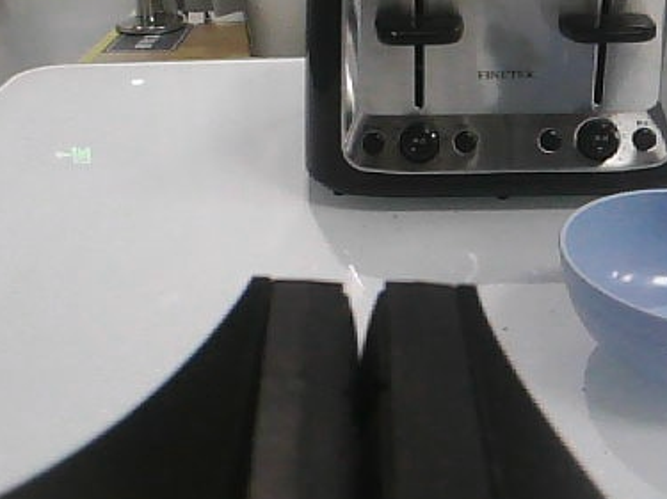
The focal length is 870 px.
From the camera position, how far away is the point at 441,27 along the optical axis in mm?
516

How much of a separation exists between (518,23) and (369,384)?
46.7cm

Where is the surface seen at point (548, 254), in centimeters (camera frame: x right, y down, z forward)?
(12.9, 0.3, 52.3)

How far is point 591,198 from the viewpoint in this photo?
0.587 m

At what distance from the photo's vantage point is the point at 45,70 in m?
0.897

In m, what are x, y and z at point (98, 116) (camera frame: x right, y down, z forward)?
(-0.207, -0.118, 0.770)

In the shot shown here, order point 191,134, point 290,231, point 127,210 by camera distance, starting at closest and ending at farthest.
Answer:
point 290,231 → point 127,210 → point 191,134

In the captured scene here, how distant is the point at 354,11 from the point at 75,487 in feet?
1.586

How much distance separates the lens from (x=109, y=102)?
80.2cm

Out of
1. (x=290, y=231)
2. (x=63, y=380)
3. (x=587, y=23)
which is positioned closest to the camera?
(x=63, y=380)

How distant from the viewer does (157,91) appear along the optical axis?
0.822m

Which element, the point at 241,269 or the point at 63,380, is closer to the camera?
the point at 63,380

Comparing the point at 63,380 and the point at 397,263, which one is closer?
the point at 63,380

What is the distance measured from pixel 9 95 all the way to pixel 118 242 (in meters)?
0.346

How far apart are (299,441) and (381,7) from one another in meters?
0.470

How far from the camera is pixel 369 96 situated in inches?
21.77

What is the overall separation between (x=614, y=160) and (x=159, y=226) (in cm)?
29.9

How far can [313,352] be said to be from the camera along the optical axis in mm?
100

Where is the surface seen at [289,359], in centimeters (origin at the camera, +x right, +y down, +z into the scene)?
(-0.5, 1.2, 9.8)

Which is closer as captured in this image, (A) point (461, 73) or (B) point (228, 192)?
(A) point (461, 73)

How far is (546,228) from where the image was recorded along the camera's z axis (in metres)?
0.552

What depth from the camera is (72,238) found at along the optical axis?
0.567 meters

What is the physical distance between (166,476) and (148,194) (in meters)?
0.562
